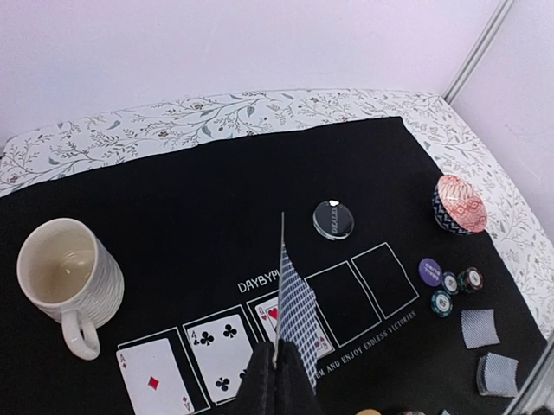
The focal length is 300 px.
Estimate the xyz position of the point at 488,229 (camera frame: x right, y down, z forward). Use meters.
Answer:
(0.436, 0.052, 0.492)

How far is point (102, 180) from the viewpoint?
0.37m

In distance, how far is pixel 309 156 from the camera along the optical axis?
0.48 meters

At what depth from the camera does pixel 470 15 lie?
1.793 ft

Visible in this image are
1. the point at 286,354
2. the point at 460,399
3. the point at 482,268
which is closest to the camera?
the point at 286,354

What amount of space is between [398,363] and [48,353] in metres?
0.41

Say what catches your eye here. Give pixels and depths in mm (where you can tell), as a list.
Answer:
- black disc (333, 219): 410 mm
- face-up court card (270, 317)
- black mat (200, 199): 386 mm
- mug (70, 277): 276 mm

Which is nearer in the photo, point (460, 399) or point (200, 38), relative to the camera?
point (460, 399)

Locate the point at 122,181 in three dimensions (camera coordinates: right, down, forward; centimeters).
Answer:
(-21.2, -3.1, 37.4)

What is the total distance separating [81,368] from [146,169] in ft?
0.91

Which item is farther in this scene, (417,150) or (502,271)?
(417,150)

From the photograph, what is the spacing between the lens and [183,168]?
40.9cm

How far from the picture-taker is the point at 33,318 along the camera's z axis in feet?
0.80

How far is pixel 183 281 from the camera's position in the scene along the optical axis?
0.32 meters

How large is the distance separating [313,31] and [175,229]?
16.72 inches

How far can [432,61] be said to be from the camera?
2.174 feet

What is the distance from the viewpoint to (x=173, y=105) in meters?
0.48

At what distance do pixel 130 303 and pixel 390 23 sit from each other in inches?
26.86
